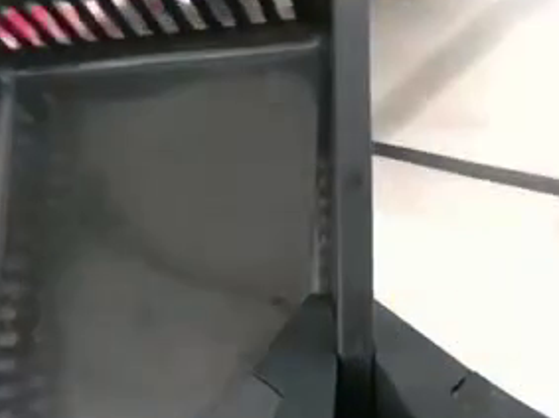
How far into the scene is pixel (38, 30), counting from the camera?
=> About 22.4 cm
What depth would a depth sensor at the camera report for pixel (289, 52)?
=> About 22.0 cm
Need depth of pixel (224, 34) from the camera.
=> About 22.1 cm
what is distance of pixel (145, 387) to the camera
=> About 20.3 cm
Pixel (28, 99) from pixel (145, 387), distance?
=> About 11.8 cm
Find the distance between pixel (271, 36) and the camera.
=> About 22.0 cm
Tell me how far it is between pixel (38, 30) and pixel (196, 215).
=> About 8.8 cm
